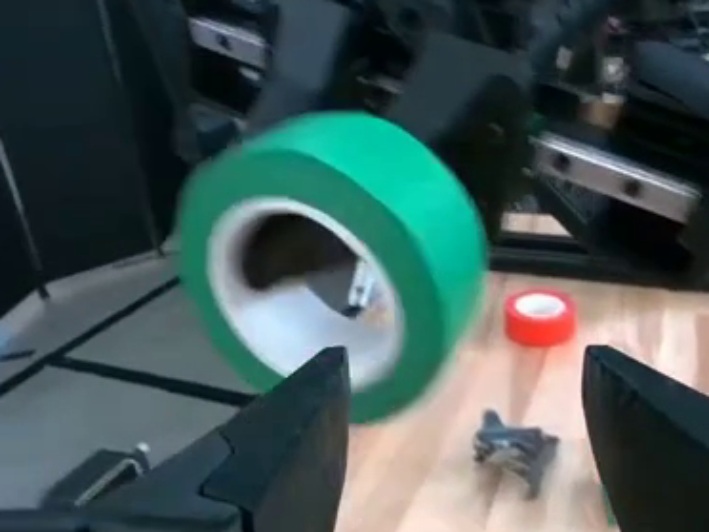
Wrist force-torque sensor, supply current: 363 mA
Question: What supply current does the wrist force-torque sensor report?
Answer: It reports a supply current of 363 mA.

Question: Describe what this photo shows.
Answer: A large roll of green tape appears close to the camera above a wooden surface, with a roll of red tape and a small grey object on the wood, dark gripper fingers at the bottom and black equipment behind.

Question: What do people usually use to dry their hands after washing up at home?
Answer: a towel

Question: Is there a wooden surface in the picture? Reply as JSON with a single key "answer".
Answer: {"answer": "yes"}

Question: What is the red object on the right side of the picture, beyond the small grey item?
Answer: a roll of red tape

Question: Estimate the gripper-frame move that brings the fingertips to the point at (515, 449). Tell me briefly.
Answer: I'd say 1.9 inches right, 7.3 inches down and 9.2 inches forward.

